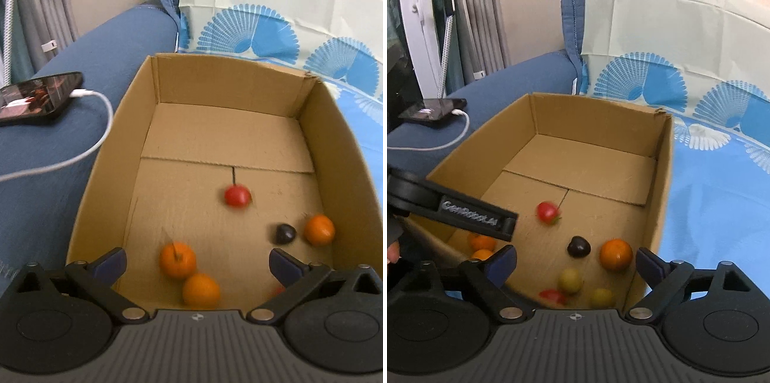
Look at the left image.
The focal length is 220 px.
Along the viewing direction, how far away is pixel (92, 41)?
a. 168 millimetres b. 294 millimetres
b
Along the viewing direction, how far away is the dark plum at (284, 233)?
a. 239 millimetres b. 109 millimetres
a
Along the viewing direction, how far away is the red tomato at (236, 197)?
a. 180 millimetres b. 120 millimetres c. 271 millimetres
c
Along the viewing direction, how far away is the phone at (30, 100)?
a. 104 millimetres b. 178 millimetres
b
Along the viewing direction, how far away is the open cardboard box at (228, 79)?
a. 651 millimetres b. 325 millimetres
b
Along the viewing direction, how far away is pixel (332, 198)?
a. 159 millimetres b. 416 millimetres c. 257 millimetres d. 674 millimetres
c
